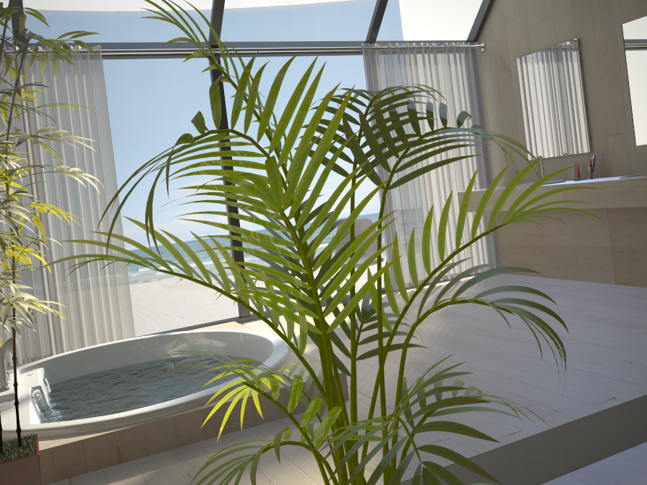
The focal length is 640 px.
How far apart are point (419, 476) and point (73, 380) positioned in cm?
325

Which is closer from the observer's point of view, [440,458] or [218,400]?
[440,458]

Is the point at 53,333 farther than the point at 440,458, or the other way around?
the point at 53,333

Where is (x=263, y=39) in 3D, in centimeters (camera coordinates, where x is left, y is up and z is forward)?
(145, 492, 1519)

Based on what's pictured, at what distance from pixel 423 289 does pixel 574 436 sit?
10.2ft

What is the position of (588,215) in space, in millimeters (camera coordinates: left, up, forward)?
(-1985, 201, 4792)

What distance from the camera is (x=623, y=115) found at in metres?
4.52

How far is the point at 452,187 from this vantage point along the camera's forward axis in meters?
5.63

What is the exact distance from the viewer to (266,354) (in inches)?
140

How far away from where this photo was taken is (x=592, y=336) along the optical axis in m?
3.40

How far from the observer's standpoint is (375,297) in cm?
118

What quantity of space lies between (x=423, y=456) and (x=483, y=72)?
438 cm

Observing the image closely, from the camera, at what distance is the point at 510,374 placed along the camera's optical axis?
2954 millimetres

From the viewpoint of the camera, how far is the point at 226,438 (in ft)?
8.51

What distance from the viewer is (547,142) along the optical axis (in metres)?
5.18

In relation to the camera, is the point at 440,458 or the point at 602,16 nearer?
the point at 440,458

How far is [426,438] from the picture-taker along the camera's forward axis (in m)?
2.35

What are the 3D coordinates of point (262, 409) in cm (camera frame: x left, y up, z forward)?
(25, -69, 270)

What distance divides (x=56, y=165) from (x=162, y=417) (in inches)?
94.8

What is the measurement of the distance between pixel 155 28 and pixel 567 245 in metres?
12.2

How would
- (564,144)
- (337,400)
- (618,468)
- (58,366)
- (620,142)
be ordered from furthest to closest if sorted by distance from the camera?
(564,144) > (620,142) > (58,366) > (618,468) > (337,400)

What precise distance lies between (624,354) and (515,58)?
10.3ft

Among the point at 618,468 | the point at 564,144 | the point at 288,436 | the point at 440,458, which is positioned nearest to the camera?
the point at 288,436
